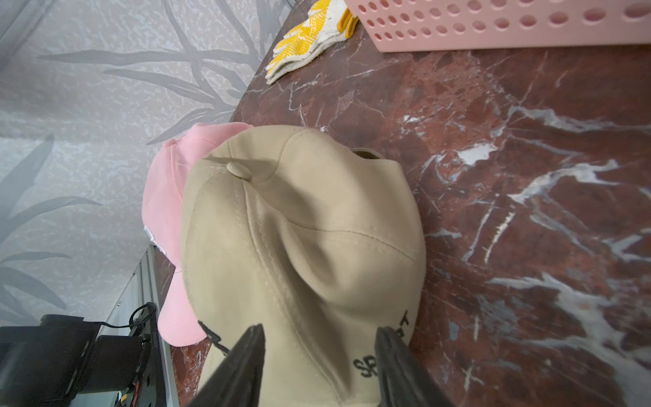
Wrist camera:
point (244,221) depth (from camera) - 11.2 centimeters.
farthest of point (343,88) and point (353,299) - Point (343,88).
point (264,254) z-depth - 10.8 centimeters.
Euclidean point (353,299)–point (244,221) - 6.3 centimeters.
point (521,350)/point (160,264) farther from lens - Point (160,264).
